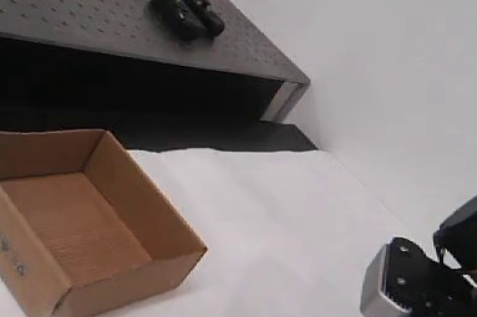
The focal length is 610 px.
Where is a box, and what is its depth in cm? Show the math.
Location: (76, 229)
Edges: (12, 133), (131, 301)
Span in the image = sqrt((131 - 12)^2 + (301 - 133)^2) = 206 px
Real span: about 15.9 cm
Depth = focal length * real span / span in the image = 610 * 15.9 / 206 = 47.1 cm
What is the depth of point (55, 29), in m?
0.615
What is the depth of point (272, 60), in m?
0.909
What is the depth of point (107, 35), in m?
0.668
